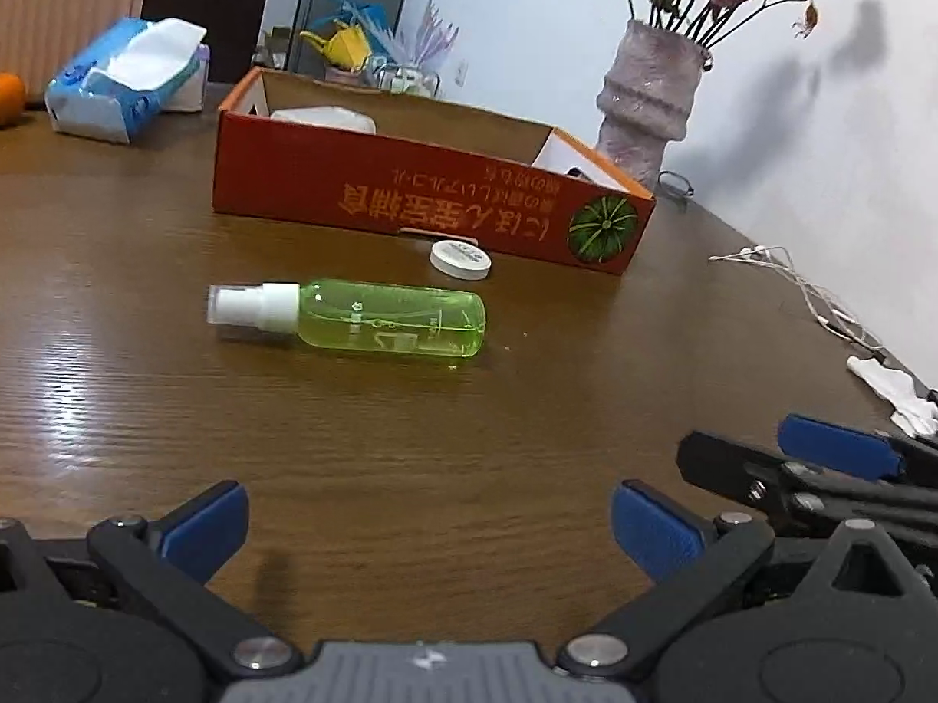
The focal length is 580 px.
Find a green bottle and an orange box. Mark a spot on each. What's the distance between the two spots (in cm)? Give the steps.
Green bottle: pixel (330, 312), depth ~ 25.1 cm
Orange box: pixel (518, 187), depth ~ 38.9 cm
Difference in the image plane ~ 14.2 cm
Depth difference = 38.9 - 25.1 = 13.8 cm
Distance = sqrt(difference in the image plane**2 + depth difference**2) = sqrt(14.2**2 + 13.8**2) = 19.8 cm
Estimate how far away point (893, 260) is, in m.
0.540
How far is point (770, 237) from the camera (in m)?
0.741
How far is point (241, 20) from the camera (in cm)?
395.0
